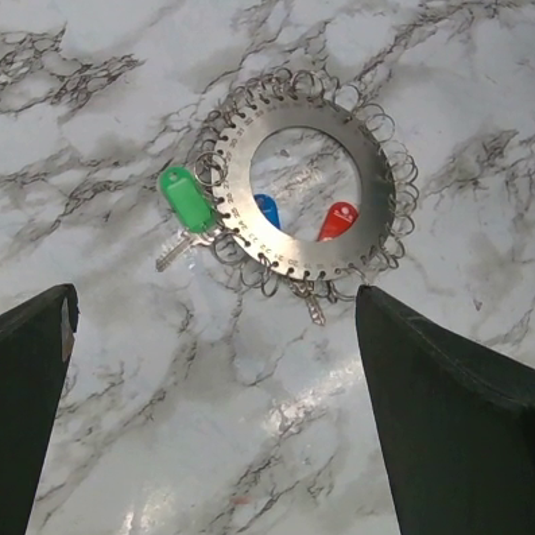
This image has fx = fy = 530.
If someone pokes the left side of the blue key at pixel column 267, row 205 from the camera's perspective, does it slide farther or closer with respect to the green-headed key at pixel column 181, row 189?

farther

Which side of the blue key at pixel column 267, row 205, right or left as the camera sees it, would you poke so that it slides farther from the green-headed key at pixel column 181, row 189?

left

